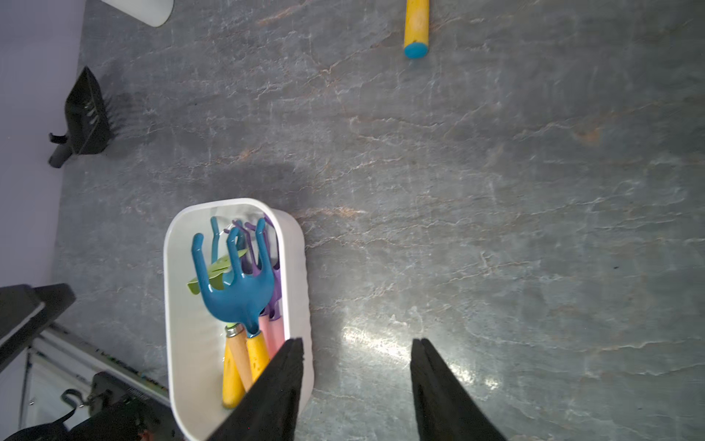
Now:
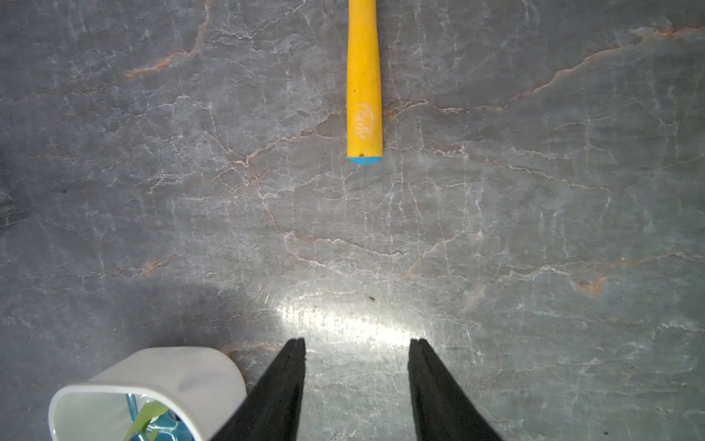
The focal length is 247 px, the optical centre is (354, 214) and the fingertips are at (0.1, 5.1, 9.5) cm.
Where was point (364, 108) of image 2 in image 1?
[418, 11]
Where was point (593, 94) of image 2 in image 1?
out of view
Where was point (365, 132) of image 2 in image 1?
[418, 27]
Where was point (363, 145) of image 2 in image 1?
[416, 35]
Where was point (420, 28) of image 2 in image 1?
out of view
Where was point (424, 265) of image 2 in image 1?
[455, 132]
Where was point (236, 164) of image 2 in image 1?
[322, 72]
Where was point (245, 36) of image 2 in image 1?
out of view
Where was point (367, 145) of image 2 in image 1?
[418, 35]
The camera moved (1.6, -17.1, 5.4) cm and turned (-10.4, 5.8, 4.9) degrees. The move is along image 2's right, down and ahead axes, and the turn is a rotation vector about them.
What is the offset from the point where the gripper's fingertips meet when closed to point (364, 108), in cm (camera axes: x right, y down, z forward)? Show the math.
Match in image 1: (418, 11)
Lens distortion: small, but non-square pixels can throw off triangulation
Depth by eye ≈ 15.9 cm
Right of the camera ≈ 0.7 cm
Down from the camera ≈ -6.4 cm
Offset = (right, down, depth) - fingertips = (0.7, -6.4, 15.9) - (0.1, 5.1, 9.5) = (0.6, -11.5, 6.4) cm
Between the fingers? no
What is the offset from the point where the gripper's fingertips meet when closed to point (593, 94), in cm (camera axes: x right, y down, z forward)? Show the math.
Match in image 1: out of view, so can't triangulate
Depth by eye ≈ 15.4 cm
Right of the camera ≈ 15.0 cm
Down from the camera ≈ -7.0 cm
Offset = (right, down, depth) - fingertips = (15.0, -7.0, 15.4) - (0.1, 5.1, 9.5) = (14.9, -12.1, 5.9) cm
Between the fingers? no
